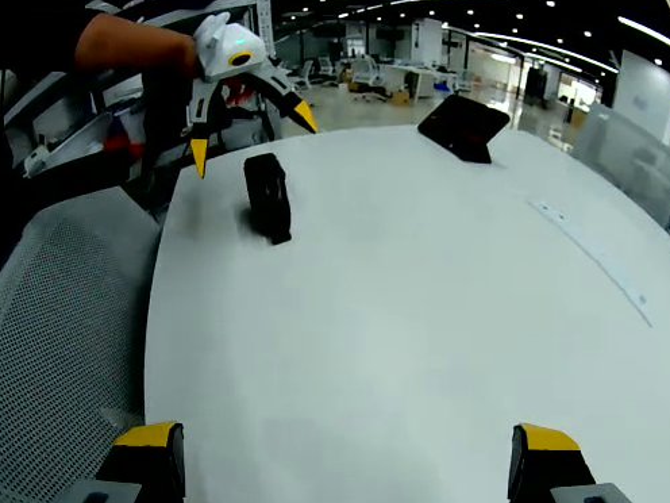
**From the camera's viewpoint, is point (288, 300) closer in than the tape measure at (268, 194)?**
yep

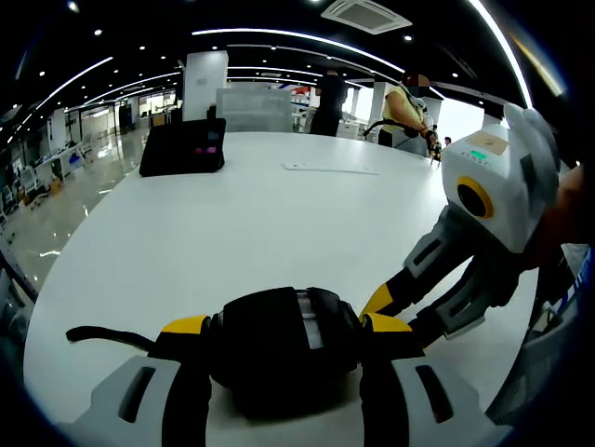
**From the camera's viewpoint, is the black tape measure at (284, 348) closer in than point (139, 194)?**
yep

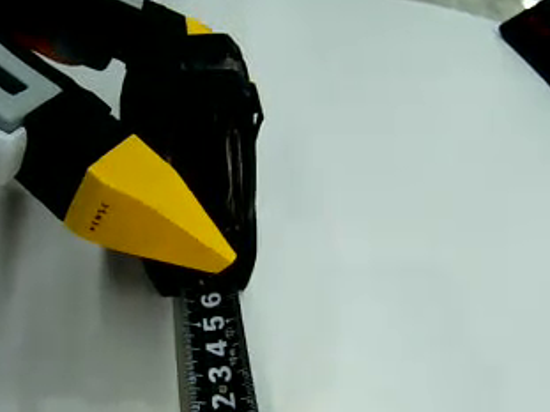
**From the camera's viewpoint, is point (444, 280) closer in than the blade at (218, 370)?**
nope

